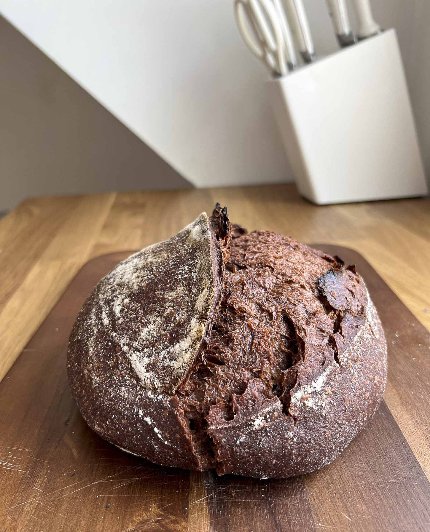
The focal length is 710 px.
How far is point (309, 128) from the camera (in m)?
0.890
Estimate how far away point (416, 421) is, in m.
0.518
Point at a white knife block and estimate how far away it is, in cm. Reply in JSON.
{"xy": [351, 125], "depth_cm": 89.7}
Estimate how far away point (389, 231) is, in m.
0.848
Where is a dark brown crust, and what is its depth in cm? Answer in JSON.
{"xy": [263, 381], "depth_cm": 47.6}
